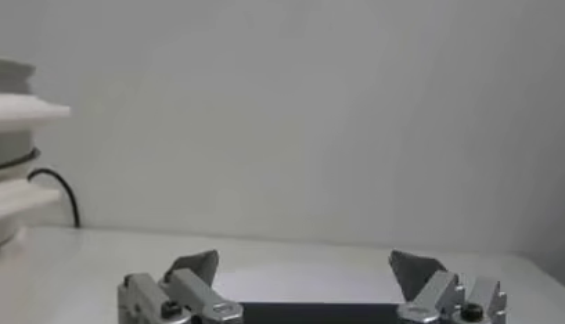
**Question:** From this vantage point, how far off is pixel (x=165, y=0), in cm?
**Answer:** 60.6 centimeters

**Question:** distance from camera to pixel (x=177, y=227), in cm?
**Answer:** 66.1 centimeters

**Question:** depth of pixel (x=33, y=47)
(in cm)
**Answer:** 63.0 centimeters

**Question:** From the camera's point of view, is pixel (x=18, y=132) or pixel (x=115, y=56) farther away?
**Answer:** Pixel (x=115, y=56)

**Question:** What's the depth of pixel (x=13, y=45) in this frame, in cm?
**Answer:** 63.1 centimeters

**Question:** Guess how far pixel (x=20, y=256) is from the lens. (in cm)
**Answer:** 36.7 centimeters

